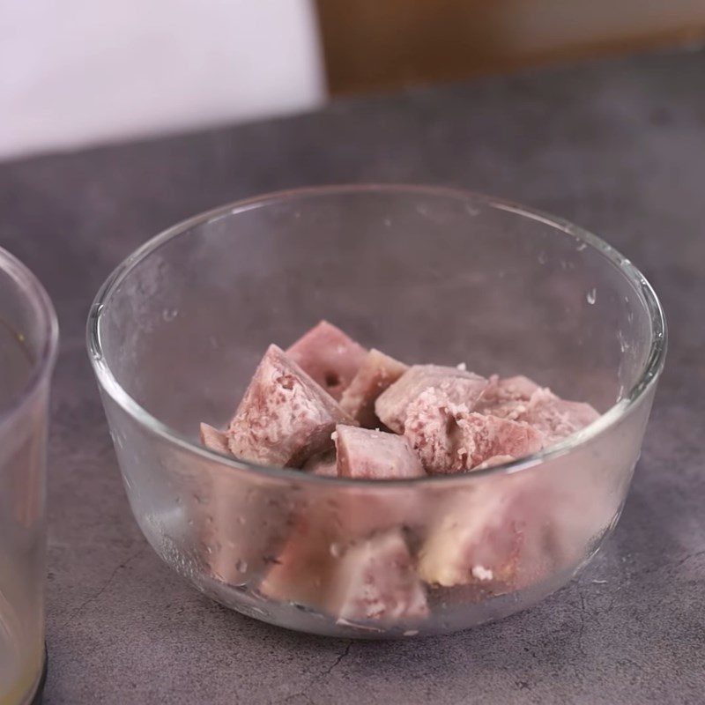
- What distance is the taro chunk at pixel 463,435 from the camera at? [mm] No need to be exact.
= 466
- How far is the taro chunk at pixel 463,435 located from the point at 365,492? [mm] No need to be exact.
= 59
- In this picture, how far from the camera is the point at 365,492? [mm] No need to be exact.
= 414
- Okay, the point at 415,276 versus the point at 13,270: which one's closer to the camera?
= point at 13,270
